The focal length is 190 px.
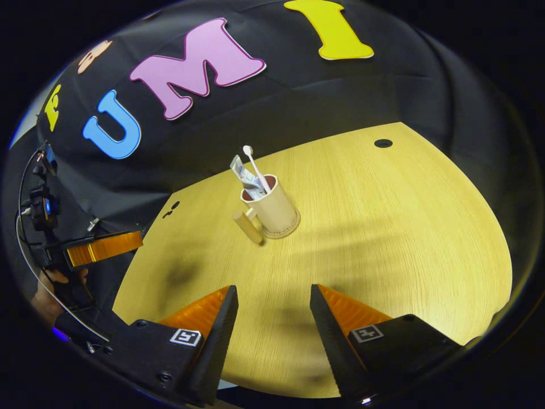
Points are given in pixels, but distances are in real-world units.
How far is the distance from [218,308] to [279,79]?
56.9 centimetres

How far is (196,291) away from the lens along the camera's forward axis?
0.34 metres

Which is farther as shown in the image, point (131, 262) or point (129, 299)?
point (131, 262)

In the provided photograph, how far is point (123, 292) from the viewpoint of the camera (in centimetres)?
48.2

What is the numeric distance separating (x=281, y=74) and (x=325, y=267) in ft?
1.78

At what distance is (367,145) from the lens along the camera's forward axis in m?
0.45

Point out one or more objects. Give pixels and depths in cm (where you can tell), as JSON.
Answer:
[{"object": "cup", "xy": [275, 209], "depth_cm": 33.3}, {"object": "toothbrush", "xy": [253, 162]}, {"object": "coaster", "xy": [291, 229], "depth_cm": 35.5}, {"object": "table", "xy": [382, 238], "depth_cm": 25.2}]

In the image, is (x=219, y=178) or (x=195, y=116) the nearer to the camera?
(x=195, y=116)

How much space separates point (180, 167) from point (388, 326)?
0.79 metres

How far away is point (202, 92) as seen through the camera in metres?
0.42

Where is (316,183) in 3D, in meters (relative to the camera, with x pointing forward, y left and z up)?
(0.432, -0.107, 0.059)

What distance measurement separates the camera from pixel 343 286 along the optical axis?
228 millimetres

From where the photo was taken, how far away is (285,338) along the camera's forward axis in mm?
197

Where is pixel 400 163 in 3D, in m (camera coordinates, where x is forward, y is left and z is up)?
(0.343, -0.302, 0.110)

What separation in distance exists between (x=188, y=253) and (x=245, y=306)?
0.906ft

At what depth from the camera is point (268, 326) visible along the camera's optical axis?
0.729 ft

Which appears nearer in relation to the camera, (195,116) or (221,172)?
(195,116)

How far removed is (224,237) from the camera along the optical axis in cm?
43.9
